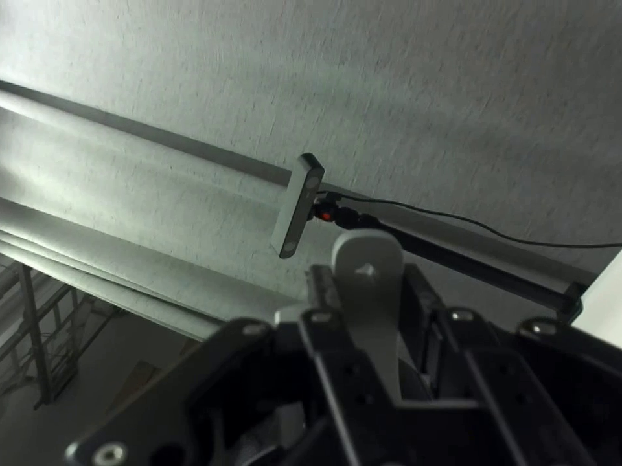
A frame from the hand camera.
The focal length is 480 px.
Input: I'm trying to tell which is farther from the camera, the point at [525, 29] or the point at [477, 373].
Output: point at [525, 29]
Input: Depth ordering question: the point at [261, 404] in front of the point at [248, 88] relative to the camera? Write 1 for yes and 0 for no.
Output: 1
Input: Which is the closer of the two, the point at [184, 252] or the point at [56, 330]?
Output: point at [184, 252]
Input: distance camera the point at [521, 164]
[feet] Roughly is fine. Leave out the unit.
Output: 4
